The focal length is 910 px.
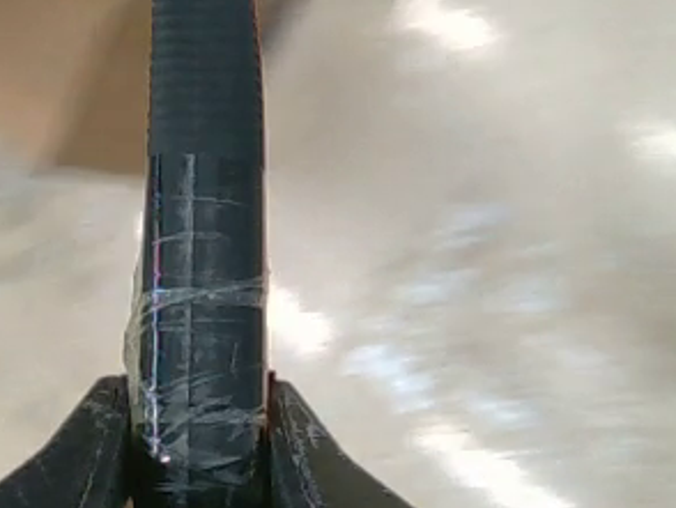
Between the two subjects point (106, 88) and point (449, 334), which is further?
point (449, 334)

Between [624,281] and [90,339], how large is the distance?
0.674 feet

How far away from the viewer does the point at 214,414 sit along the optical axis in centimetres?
10.9

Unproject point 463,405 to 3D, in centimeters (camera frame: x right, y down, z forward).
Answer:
(4.1, 5.1, 31.2)

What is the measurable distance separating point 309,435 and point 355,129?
0.22 m

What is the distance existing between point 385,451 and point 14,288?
177 millimetres

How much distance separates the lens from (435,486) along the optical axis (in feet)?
1.03

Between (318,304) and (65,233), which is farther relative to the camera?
(65,233)

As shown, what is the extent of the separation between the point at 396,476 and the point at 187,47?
227 mm

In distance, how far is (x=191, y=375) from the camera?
11.0 centimetres

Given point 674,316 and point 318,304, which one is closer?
point 674,316

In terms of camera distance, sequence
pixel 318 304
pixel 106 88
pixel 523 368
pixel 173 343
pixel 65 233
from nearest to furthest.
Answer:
pixel 173 343 → pixel 106 88 → pixel 523 368 → pixel 318 304 → pixel 65 233

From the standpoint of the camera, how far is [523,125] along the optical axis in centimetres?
30.7

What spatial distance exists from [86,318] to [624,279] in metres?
0.21

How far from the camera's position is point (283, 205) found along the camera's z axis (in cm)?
33.6

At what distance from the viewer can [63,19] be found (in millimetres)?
262

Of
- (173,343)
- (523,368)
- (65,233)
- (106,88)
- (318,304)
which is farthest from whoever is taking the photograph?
(65,233)

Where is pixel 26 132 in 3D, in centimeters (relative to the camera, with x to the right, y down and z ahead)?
(-9.5, -3.7, 26.7)

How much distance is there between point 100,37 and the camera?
26.2 centimetres

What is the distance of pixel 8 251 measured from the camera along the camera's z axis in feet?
1.26

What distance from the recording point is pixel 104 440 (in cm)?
10.9

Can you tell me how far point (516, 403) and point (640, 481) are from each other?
43mm

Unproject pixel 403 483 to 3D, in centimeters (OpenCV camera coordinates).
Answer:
(2.2, 8.0, 31.9)
